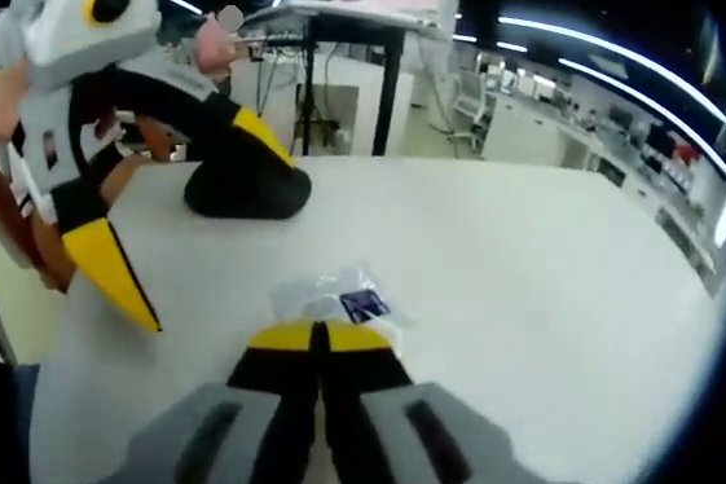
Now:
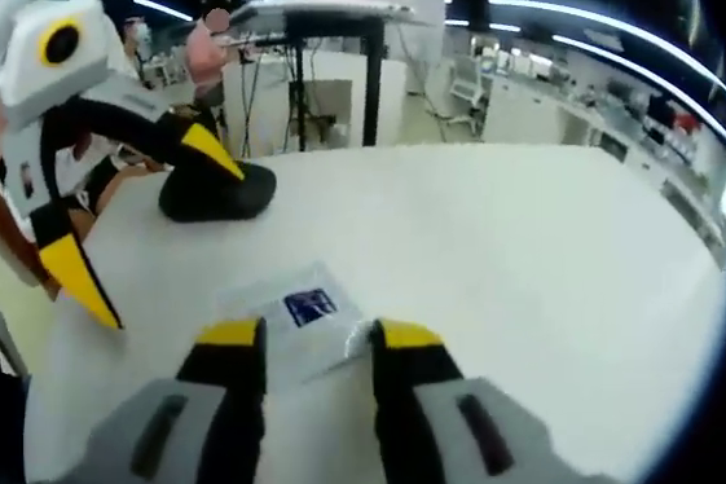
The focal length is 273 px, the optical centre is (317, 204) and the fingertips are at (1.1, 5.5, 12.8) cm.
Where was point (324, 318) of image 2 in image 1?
[376, 319]
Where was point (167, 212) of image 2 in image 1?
[193, 206]
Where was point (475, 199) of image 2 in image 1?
[495, 215]
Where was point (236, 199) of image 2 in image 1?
[276, 197]
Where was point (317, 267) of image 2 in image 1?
[362, 269]
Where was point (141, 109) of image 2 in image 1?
[188, 86]
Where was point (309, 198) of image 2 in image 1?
[344, 202]
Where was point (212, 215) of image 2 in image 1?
[243, 212]
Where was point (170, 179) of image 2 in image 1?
[198, 170]
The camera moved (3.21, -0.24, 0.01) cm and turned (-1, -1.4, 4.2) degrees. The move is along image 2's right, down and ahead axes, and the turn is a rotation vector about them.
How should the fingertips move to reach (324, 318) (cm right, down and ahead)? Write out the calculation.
In image 1: (376, 319)
Lens distortion: small
Corrected for the turn = (376, 319) rotated by (1, 1.4, -4.2) degrees = (391, 309)
Disparity in x = 391 - 324 = 67 px
Pixels from centre = 391 - 317 = 74 px
Depth = (focal length * move right - pixels from centre * move ahead) / disparity = (273 * 3.21 - 74 * 0.01) / 67 = (876.33 - 0.74) / 67 = 875.59 / 67 = 13.1 cm
Right of the camera: about 0.4 cm
Down from the camera: about 5.9 cm
From the fingertips = (right, down, depth) - fingertips = (0.4, 5.9, 13.1) - (1.1, 5.5, 12.8) = (-0.7, 0.4, 0.3) cm
Would the fingertips close on that exact spot? yes
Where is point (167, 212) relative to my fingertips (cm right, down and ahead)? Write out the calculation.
In image 1: (193, 206)
Lens distortion: too large to triangulate
Estimated depth: about 19.0 cm
Right of the camera: about -11.7 cm
Down from the camera: about 0.7 cm
From the fingertips = (right, down, depth) - fingertips = (-11.7, 0.7, 19.0) - (1.1, 5.5, 12.8) = (-12.8, -4.8, 6.2) cm
Would the fingertips close on that exact spot? no
